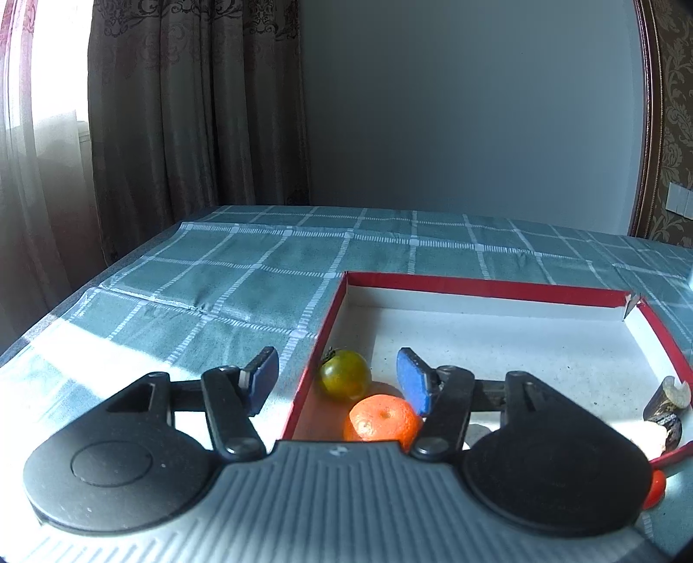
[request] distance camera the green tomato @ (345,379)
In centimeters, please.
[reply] 19
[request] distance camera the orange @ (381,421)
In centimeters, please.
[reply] 15
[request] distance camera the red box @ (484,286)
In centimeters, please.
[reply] 27
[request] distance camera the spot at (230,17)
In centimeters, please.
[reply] 66
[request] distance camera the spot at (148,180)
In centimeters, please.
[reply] 69
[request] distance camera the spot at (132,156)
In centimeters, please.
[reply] 66
